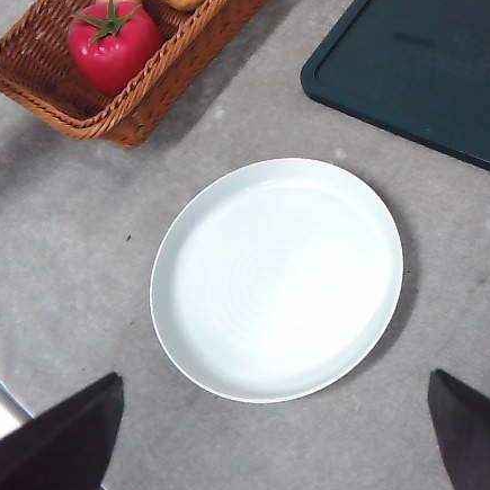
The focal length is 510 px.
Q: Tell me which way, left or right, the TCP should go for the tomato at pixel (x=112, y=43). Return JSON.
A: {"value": "left"}
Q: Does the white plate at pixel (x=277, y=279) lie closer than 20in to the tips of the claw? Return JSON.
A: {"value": true}
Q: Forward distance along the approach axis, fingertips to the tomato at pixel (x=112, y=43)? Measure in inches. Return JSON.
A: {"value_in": 15.1}
